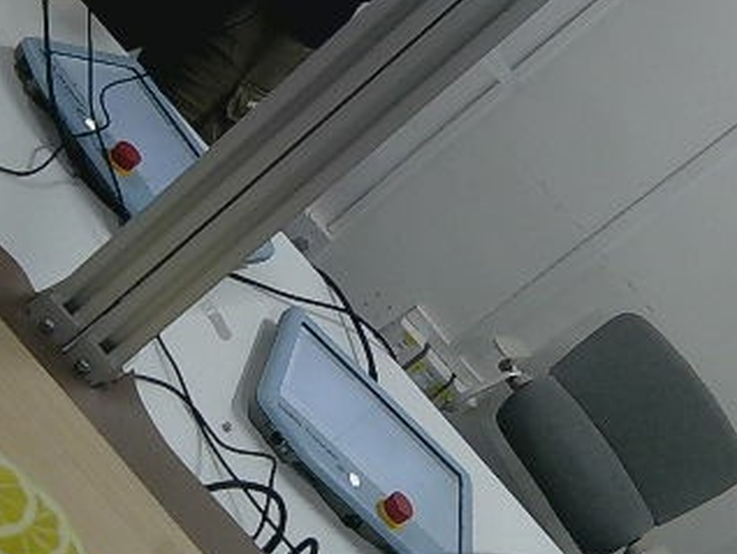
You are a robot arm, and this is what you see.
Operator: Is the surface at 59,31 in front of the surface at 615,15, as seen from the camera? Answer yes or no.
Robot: Yes.
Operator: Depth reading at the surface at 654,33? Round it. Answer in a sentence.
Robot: The surface at 654,33 appears at a camera distance of 2.4 meters.
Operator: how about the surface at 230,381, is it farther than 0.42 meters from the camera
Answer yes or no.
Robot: Yes.
